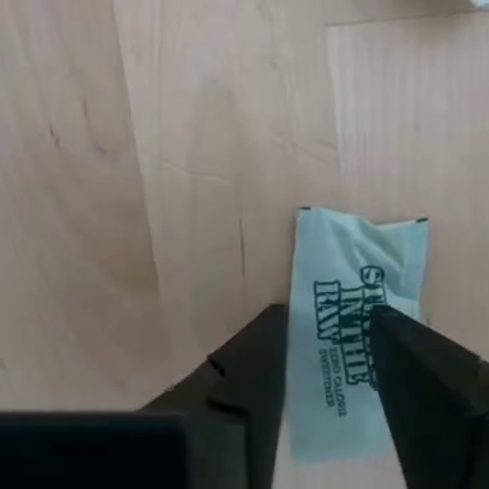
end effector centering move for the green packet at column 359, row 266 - right 0.6 cm; up 1.7 cm
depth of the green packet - 9.8 cm
